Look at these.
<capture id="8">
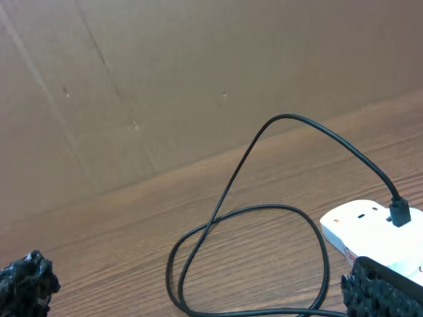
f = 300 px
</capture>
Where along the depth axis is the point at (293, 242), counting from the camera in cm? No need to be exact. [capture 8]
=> 35
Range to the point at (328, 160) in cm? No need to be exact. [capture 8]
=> 48
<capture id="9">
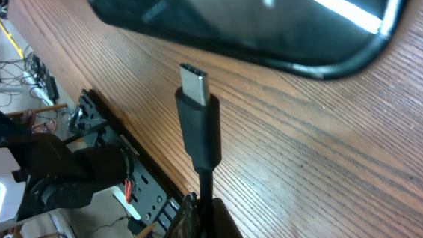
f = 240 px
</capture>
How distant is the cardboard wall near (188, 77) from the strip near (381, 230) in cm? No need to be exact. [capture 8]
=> 44
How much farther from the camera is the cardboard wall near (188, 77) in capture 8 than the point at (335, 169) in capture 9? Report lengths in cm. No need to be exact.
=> 35
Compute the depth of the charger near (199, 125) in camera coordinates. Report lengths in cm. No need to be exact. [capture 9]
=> 8
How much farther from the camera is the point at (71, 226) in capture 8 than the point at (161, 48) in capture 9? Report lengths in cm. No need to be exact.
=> 24
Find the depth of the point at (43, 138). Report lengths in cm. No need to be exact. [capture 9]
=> 27
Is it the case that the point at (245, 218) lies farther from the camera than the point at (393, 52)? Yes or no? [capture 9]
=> Yes
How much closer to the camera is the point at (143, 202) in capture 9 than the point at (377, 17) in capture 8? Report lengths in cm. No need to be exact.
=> 20
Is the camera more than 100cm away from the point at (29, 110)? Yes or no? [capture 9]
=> Yes
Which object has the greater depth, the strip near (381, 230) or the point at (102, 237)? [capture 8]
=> point at (102, 237)
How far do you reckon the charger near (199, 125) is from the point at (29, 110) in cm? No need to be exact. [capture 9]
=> 242
